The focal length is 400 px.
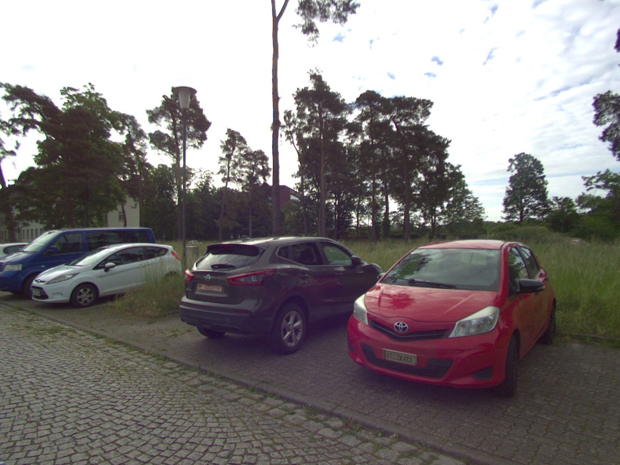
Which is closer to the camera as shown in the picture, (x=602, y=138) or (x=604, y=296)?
(x=604, y=296)

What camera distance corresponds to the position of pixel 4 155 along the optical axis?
42.8 m

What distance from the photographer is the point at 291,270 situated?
5.41 meters

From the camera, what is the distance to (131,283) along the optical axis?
33.4ft

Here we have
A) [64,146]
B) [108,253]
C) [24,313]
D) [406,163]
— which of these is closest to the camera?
[24,313]

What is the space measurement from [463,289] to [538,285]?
88 cm

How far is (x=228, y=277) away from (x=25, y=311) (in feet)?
20.8

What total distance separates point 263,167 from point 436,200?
33.4 m

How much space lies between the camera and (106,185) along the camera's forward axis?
43.3 meters

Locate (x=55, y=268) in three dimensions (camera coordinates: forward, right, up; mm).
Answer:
(9289, -6226, -849)

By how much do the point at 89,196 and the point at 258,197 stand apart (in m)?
31.2

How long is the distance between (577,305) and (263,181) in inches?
2544

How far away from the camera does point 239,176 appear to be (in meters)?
71.7

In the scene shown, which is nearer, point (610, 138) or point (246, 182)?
point (610, 138)

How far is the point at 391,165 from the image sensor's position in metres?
55.4

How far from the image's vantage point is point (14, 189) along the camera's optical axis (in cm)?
2976

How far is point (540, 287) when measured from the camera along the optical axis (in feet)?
14.7

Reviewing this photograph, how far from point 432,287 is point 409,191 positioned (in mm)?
47635

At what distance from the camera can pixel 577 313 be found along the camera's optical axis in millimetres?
6618

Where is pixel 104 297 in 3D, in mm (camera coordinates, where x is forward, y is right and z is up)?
(10197, -5478, -1670)

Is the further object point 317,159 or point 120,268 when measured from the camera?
point 317,159

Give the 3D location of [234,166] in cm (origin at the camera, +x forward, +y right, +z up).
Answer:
(7209, -1393, 1181)

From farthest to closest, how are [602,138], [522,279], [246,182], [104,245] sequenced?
1. [246,182]
2. [602,138]
3. [104,245]
4. [522,279]
